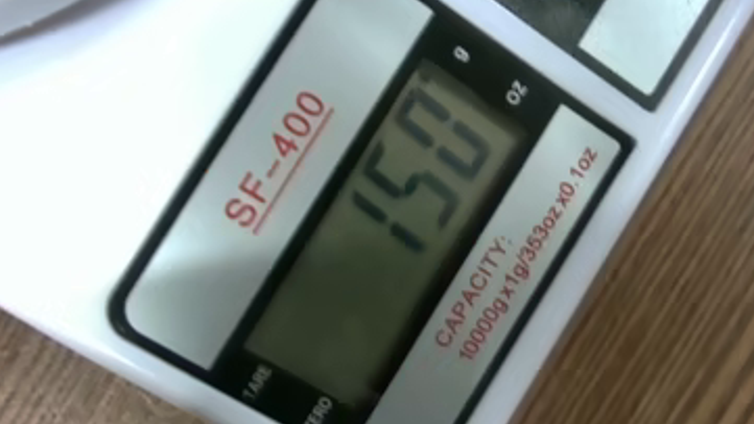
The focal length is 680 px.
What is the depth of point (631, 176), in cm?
11.1
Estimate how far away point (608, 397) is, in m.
0.129
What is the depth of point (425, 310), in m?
0.106
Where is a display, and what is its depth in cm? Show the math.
Pixel: (404, 212)
Edges: (304, 379), (476, 95)
Size in pixels = sqrt((476 - 304)^2 + (379 - 95)^2) = 332 px
Physical size ≈ 5.1 cm
Distance from the camera = focal length * physical size / size in pixels = 680 * 5.1 / 332 = 10.4 cm
